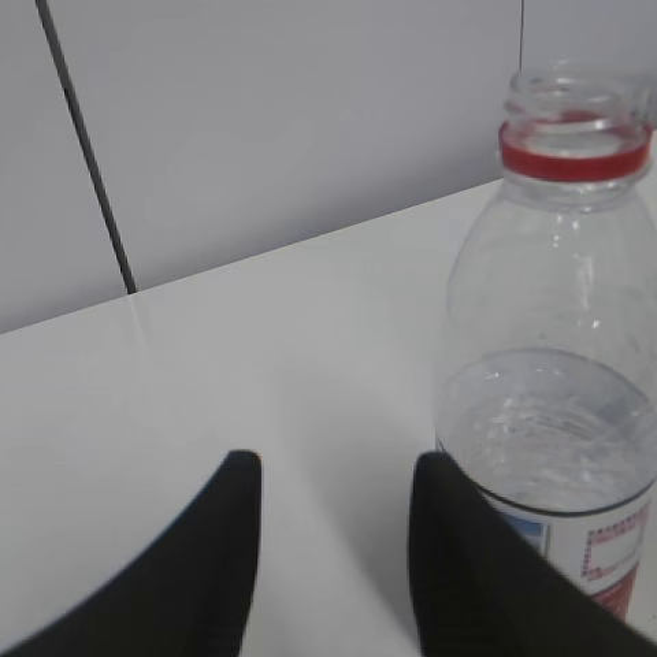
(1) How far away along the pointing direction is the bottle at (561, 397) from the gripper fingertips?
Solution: Approximately 0.040m.
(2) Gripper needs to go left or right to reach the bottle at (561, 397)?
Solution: Right.
